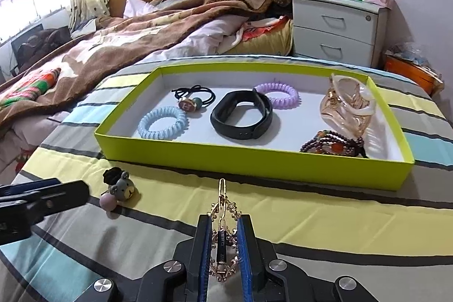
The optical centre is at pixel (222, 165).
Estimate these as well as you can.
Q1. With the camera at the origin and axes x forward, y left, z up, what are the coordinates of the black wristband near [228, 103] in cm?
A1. (21.9, -0.6, 6.2)

